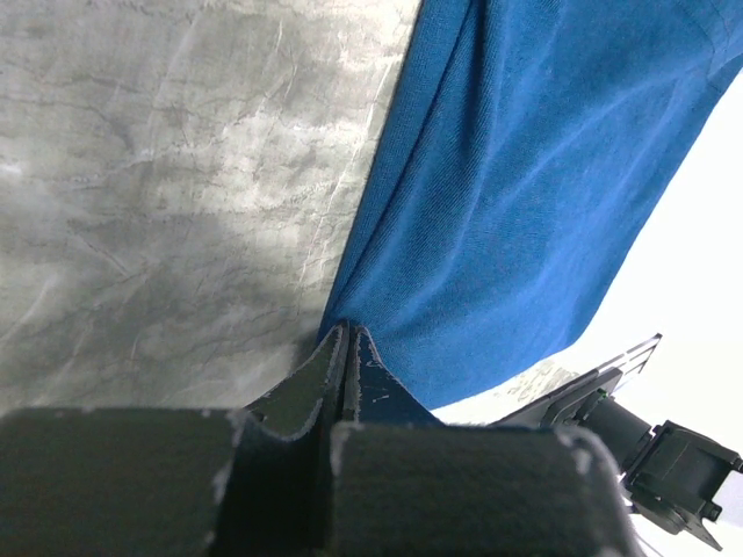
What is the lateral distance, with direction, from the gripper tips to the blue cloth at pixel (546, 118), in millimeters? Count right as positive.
+65
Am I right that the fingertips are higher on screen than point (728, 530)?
yes
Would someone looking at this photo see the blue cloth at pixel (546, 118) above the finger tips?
yes
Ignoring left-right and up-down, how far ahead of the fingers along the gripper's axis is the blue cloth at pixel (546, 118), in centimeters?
5.9
